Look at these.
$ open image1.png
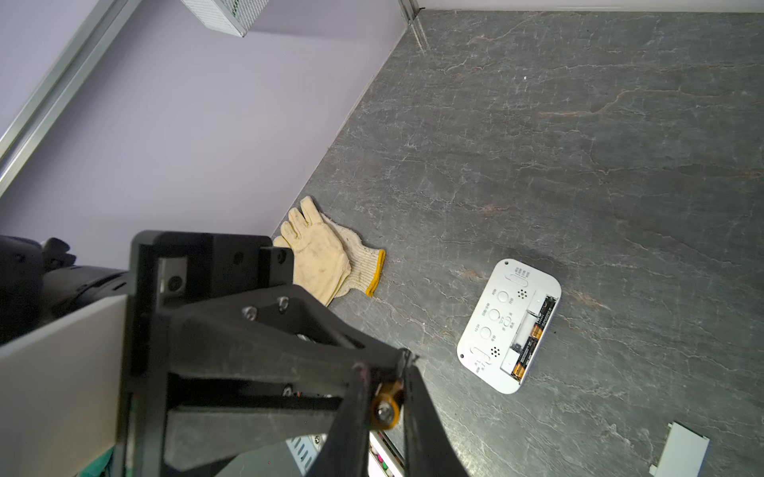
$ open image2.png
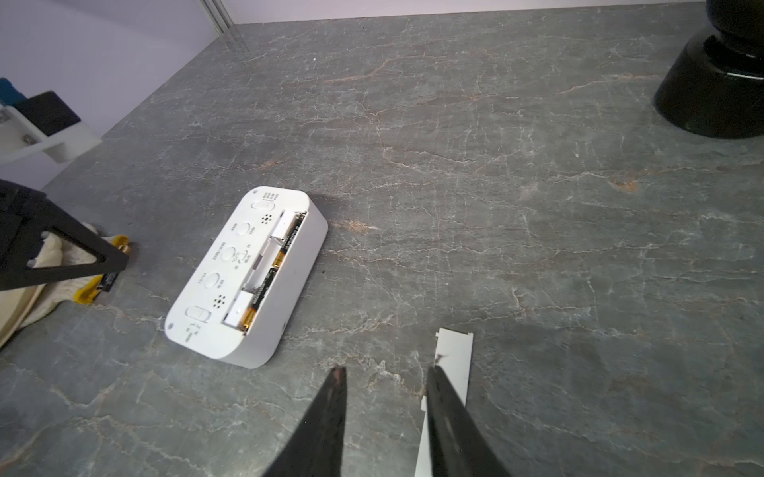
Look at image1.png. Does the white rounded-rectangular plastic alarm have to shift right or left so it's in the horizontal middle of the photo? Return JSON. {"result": "left"}
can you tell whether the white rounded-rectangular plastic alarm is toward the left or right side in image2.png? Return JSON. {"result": "left"}
